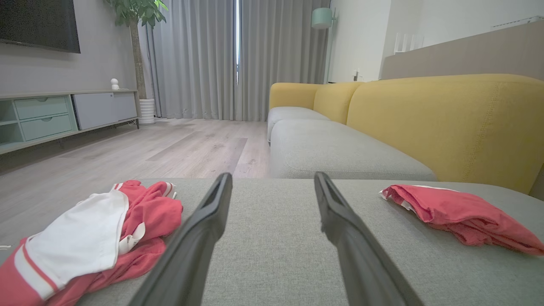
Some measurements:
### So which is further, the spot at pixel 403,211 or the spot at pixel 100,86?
the spot at pixel 100,86

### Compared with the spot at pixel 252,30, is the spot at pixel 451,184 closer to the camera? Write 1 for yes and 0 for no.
1

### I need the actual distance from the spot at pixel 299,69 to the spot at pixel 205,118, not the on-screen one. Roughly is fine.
6 feet

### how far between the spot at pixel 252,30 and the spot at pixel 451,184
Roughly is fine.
12 feet

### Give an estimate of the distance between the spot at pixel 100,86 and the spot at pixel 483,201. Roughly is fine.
11 feet

